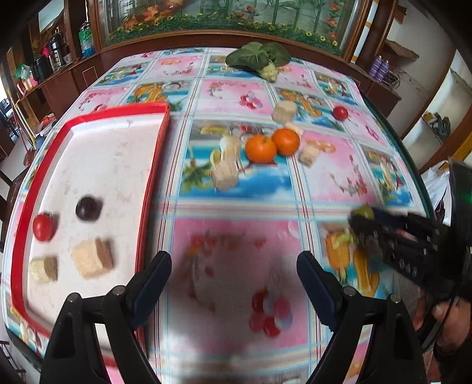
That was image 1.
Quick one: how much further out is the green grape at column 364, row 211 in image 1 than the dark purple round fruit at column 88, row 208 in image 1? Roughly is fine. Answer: 3 centimetres
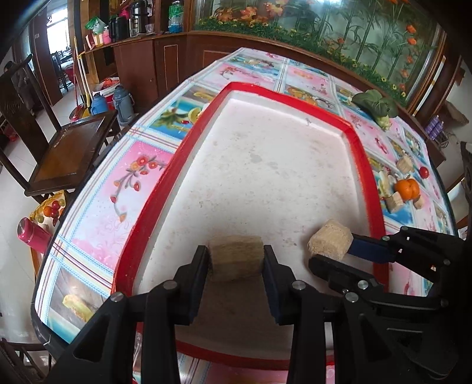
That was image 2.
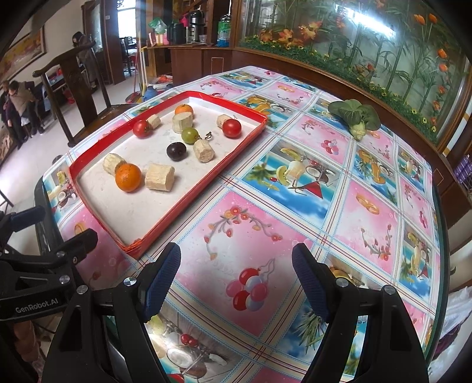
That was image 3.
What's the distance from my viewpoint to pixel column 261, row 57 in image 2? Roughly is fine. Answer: 39 centimetres
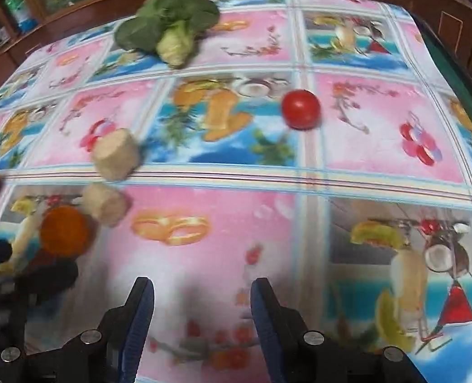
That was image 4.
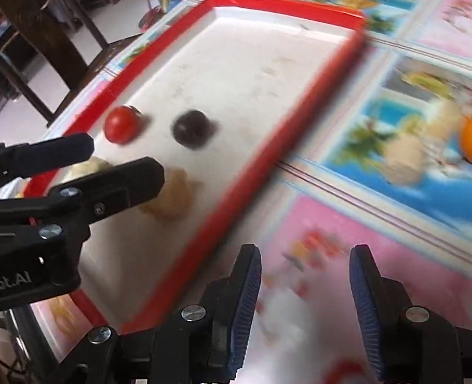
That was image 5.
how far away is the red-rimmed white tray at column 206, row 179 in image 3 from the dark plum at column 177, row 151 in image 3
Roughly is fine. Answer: 7 centimetres
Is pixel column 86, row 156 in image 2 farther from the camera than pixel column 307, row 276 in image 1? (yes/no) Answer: Yes
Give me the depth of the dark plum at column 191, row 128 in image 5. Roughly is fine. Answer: 22 centimetres
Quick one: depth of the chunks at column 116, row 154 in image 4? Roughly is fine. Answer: 18 centimetres
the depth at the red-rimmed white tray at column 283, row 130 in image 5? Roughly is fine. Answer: 18 centimetres
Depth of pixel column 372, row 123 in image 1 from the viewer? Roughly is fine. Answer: 32 centimetres
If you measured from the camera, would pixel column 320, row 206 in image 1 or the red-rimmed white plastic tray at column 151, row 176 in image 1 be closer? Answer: The red-rimmed white plastic tray at column 151, row 176 in image 1
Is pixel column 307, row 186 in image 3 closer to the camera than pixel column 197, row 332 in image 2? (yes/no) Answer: No
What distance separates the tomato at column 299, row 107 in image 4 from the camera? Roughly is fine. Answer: 19 centimetres
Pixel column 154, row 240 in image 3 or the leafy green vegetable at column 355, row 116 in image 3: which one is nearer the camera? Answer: Pixel column 154, row 240 in image 3
